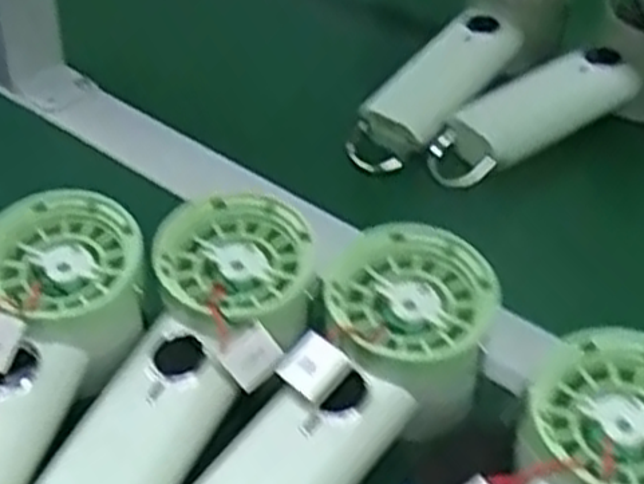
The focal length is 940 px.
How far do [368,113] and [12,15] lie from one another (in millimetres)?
205

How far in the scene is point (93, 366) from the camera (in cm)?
35.7

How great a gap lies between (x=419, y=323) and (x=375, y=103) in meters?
0.189

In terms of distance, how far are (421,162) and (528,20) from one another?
0.406ft

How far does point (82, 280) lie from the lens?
36.2cm

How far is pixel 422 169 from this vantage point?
518 mm

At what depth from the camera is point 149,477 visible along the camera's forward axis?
0.326 meters

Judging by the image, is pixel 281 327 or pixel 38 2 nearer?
pixel 281 327

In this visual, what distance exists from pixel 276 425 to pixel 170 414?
0.038 m

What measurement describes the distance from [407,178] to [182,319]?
205mm

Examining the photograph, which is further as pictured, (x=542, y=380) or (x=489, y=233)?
(x=489, y=233)

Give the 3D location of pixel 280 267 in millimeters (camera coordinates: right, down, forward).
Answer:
(-16, 10, 373)

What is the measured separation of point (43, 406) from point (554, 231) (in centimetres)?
32.4

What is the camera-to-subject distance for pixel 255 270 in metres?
0.374

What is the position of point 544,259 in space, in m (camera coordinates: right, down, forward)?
(0.127, 0.010, 0.553)

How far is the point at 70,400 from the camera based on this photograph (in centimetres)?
35.1

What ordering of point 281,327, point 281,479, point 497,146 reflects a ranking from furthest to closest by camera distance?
point 497,146, point 281,327, point 281,479

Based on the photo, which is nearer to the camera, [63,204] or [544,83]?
[63,204]

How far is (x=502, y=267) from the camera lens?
1.787 feet

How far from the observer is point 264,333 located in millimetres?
344

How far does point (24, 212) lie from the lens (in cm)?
36.6

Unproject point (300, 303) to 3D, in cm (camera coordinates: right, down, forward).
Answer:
(-0.8, 2.3, 35.8)

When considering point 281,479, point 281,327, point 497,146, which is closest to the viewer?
point 281,479
